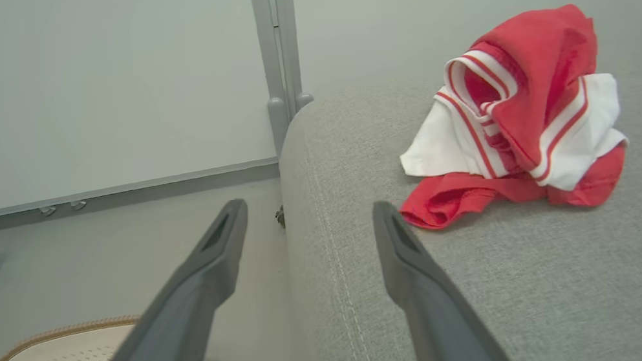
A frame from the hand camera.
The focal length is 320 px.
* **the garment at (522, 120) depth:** 20.8 centimeters.
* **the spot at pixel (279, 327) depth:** 54.0 centimeters.
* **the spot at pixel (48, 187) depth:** 72.2 centimeters.
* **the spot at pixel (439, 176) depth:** 27.0 centimeters.
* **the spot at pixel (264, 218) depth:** 74.4 centimeters.
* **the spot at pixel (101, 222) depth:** 77.3 centimeters.
